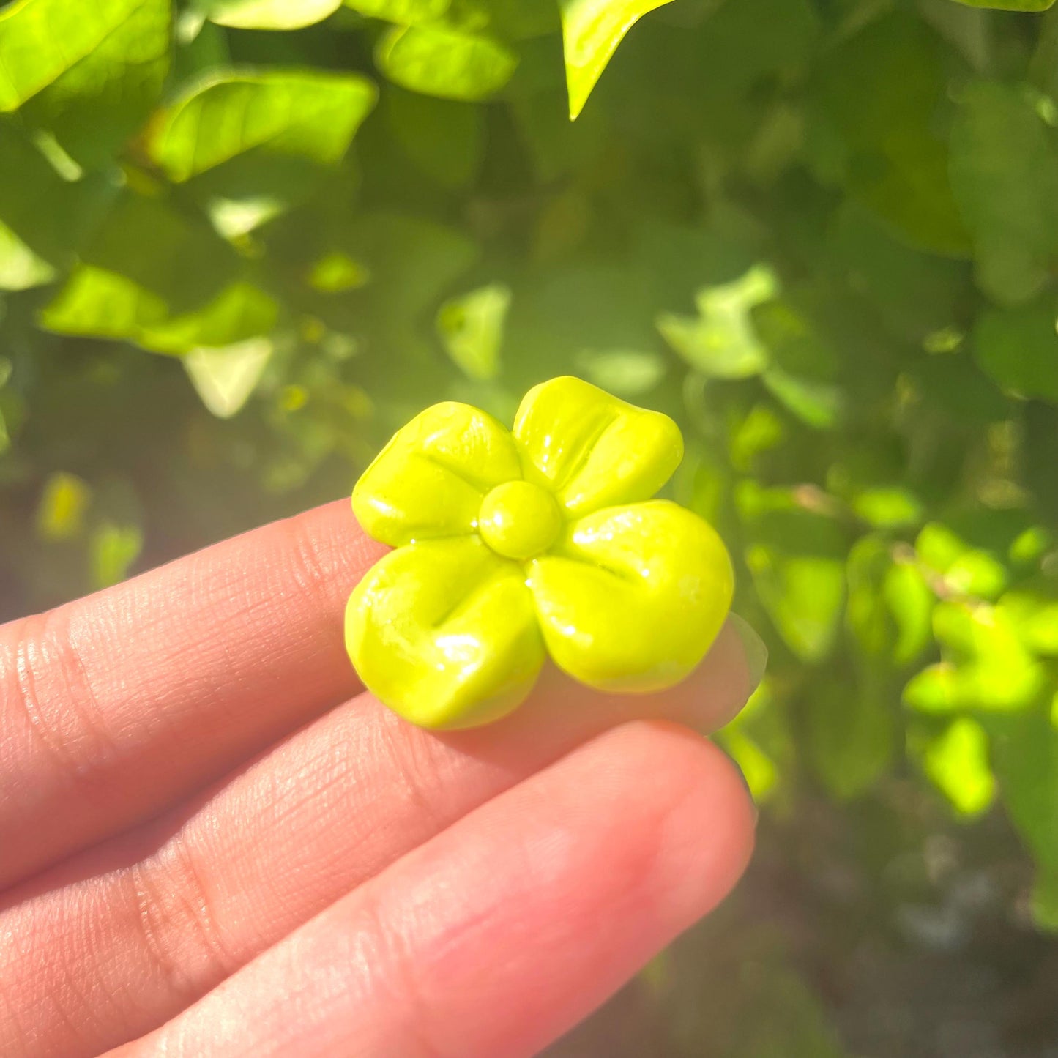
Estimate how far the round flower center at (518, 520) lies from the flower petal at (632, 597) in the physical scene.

Roughly 0.012 m

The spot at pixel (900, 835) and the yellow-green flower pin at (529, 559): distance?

Roughly 0.083 m

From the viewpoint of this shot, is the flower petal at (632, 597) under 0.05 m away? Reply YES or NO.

NO

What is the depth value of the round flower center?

Roughly 0.119 m

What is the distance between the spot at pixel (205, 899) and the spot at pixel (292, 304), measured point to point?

Roughly 0.059 m

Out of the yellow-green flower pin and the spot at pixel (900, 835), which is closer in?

The yellow-green flower pin

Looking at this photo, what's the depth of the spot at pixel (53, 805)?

Roughly 0.142 m

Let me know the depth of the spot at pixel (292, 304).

Roughly 0.125 m

